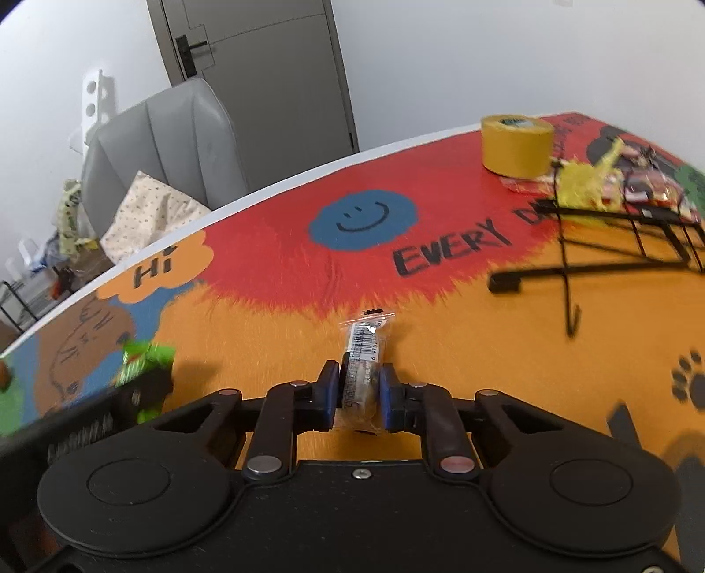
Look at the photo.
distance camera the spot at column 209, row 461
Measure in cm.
roughly 5.4 cm

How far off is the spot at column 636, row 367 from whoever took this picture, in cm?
roughly 14.0 cm

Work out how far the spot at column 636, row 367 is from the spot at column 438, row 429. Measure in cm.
roughly 15.8 cm

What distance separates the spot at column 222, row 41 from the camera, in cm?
roughly 114.8 cm

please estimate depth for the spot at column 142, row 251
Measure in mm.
roughly 328 mm

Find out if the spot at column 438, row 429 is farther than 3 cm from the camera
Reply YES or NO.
YES

